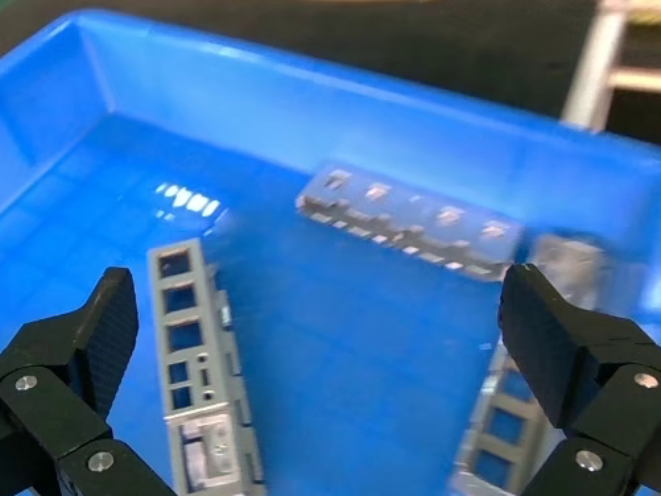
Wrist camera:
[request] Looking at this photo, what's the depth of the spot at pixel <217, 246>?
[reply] Estimated at 316 mm.
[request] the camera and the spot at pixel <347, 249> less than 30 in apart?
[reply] Yep.
